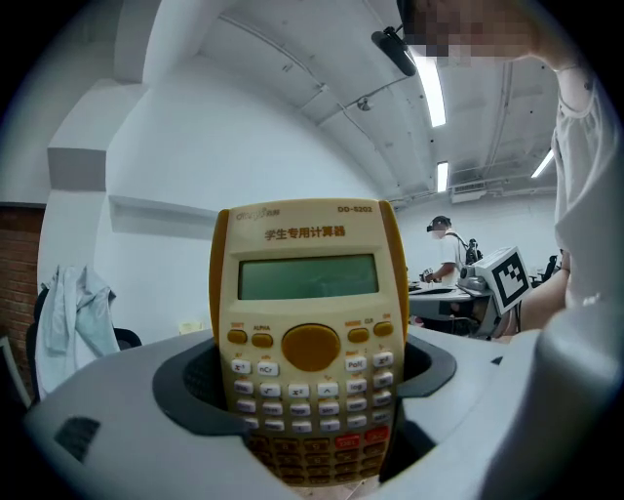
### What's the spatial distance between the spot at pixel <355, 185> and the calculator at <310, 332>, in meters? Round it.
2.74

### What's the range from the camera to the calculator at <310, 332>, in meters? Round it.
0.06

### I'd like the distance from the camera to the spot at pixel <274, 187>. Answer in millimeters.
1139

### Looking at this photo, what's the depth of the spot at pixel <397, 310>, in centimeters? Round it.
6

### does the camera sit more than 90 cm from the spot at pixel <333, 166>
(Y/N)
Y.

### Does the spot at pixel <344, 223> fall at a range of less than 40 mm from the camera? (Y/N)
N.

